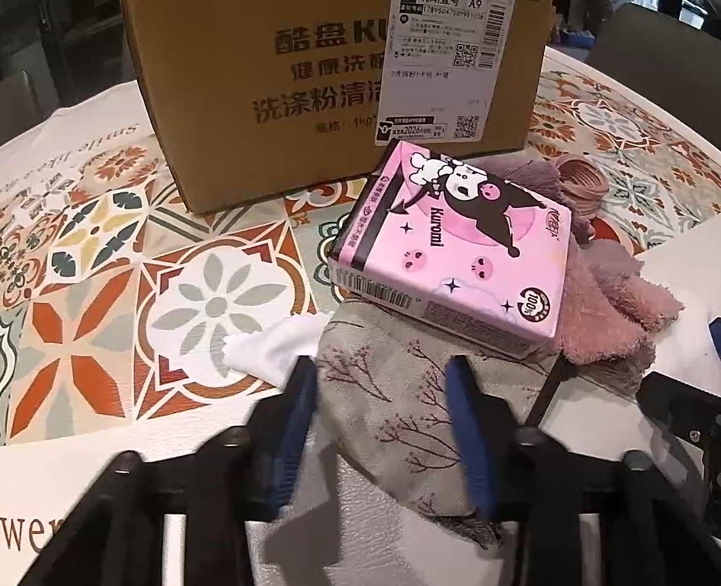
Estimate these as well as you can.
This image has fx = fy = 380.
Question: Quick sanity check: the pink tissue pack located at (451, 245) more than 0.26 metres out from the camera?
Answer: No

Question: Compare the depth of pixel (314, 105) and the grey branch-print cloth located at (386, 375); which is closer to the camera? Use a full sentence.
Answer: Comparing pixel (314, 105) with the grey branch-print cloth located at (386, 375), the nearer to the camera is the grey branch-print cloth located at (386, 375).

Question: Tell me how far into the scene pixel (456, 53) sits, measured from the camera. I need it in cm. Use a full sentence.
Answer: Relative to the camera, pixel (456, 53) sits at a depth of 16.9 centimetres.

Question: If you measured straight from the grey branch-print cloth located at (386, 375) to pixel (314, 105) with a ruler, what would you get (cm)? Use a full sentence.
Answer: Measured in 3D, the distance from the grey branch-print cloth located at (386, 375) to pixel (314, 105) is 13.6 centimetres.

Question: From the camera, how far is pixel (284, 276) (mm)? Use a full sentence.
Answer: From the viewpoint of this photo, pixel (284, 276) is 174 millimetres away.

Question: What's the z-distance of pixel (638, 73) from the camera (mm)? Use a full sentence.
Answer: Along the camera's viewing axis, pixel (638, 73) is 367 millimetres out.

